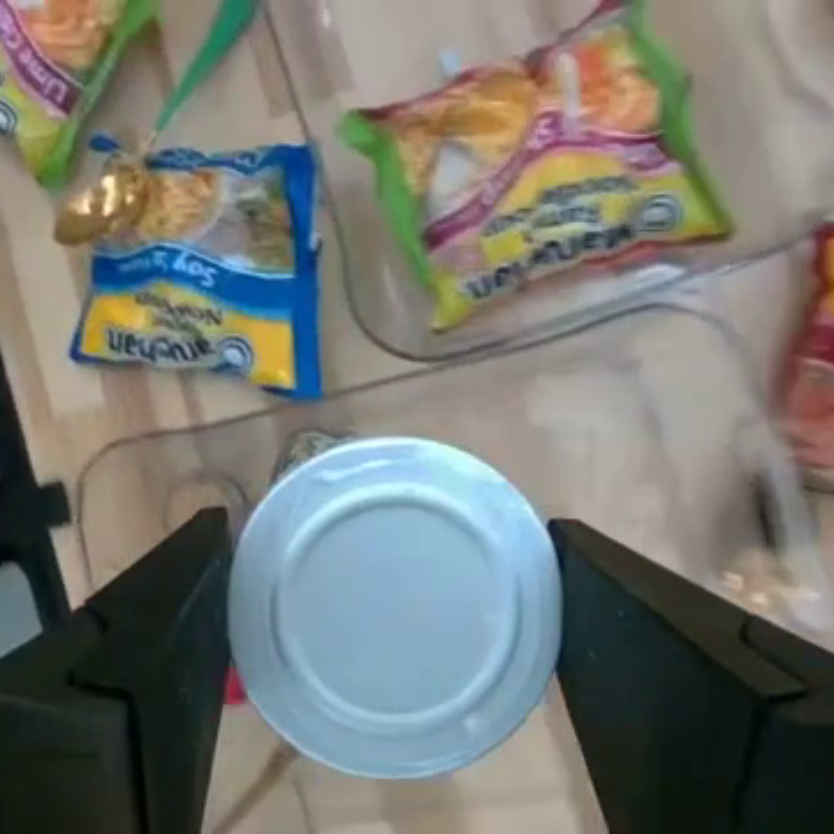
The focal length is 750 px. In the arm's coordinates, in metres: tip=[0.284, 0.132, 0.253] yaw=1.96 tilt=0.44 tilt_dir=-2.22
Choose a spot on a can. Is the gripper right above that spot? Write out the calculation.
Can: at (392, 608)
Going straight down, the gripper lands at: (395, 547)
Gap right in the picture ~ 0.001 m
Gap up in the picture ~ -0.005 m
Picture right, in the arm's axes = (cos(yaw), sin(yaw)) = (cos(1.96), sin(1.96)) = (-0.379, 0.925)
Picture up, in the arm's axes = (-sin(yaw), cos(yaw)) = (-0.925, -0.379)
Move = gap right * picture right + gap up * picture up = 0.001 * (-0.379, 0.925) + (-0.005) * (-0.925, -0.379) = (0.004, 0.003) m
Target = tip + move = (0.284, 0.132) + (0.004, 0.003) = (0.288, 0.135) m
Distance to move = sqrt(0.004**2 + 0.003**2) = 0.005 m
Lined up (within 0.02 m)? 0.005 < 0.02, so yes
